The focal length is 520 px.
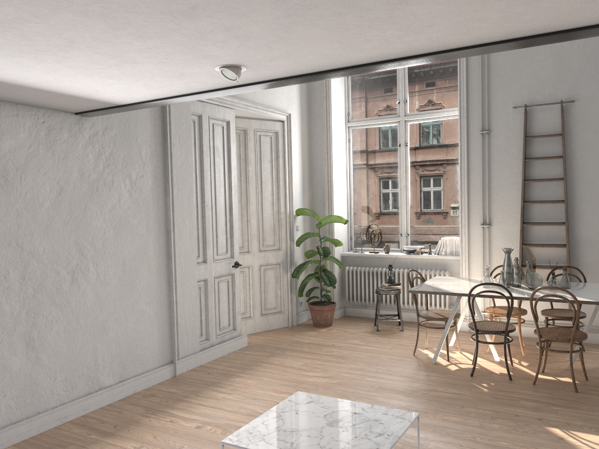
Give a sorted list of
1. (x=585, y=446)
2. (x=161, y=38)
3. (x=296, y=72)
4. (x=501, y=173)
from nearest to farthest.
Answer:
1. (x=161, y=38)
2. (x=296, y=72)
3. (x=585, y=446)
4. (x=501, y=173)

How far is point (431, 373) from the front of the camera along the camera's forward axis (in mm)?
5043

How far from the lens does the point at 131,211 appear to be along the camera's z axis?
4722 millimetres

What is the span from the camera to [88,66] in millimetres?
2863

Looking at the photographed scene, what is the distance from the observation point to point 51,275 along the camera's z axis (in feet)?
13.2

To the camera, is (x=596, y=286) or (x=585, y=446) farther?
(x=596, y=286)

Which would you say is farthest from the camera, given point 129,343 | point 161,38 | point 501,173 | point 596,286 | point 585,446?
point 501,173

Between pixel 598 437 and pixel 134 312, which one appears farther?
pixel 134 312

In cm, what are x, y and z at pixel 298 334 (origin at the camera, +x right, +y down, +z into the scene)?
(-1, 136, 673)

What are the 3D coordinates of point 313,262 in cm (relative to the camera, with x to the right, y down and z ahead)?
(19, 45, 707)

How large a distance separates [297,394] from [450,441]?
3.69 ft

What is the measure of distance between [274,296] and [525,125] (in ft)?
12.4

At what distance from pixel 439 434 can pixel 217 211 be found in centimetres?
331

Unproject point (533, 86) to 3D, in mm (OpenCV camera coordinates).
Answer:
(2769, -1681, 6131)

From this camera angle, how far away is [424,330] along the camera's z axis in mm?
6780

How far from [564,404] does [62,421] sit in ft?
13.2

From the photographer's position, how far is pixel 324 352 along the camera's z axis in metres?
5.85

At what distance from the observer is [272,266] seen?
22.9ft

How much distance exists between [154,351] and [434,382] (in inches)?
105

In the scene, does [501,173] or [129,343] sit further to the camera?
[501,173]

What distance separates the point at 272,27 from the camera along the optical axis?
7.55 ft

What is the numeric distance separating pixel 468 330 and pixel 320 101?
3760 millimetres

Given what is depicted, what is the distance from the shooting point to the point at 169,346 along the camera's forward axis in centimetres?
514
